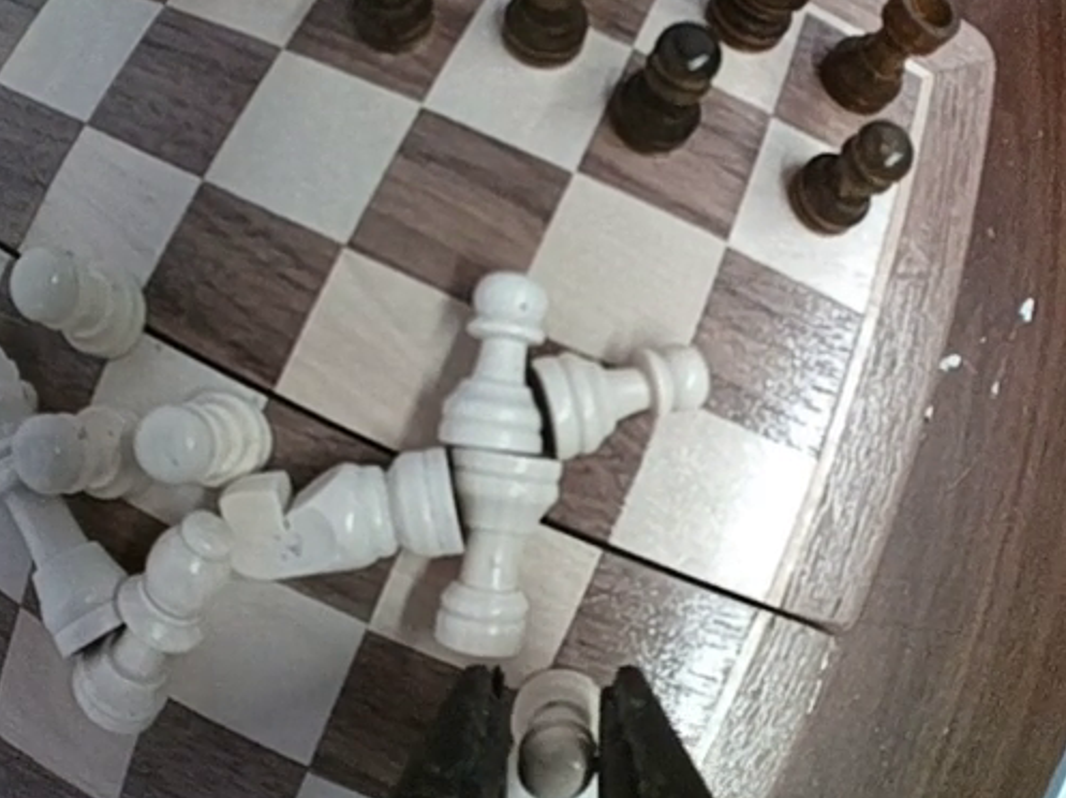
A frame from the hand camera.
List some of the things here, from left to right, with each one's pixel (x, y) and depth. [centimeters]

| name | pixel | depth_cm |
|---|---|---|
| dark brown chess piece | [657, 108] | 11.9 |
| dark brown chess piece | [831, 194] | 12.1 |

